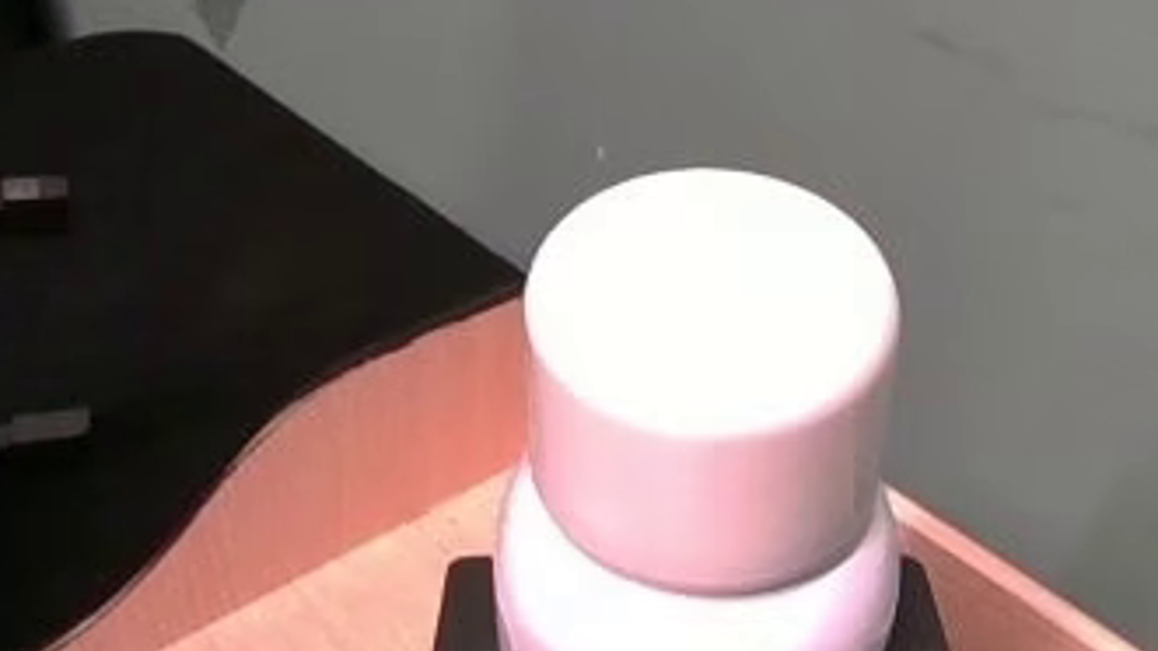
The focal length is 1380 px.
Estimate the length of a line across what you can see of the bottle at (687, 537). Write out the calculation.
Real size ≈ 3.9 cm
Edges: (502, 537), (897, 537)
Apparent size = 897 − 502 = 395 px
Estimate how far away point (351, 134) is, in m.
0.72
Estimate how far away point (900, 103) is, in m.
0.43
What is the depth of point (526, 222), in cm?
61.3
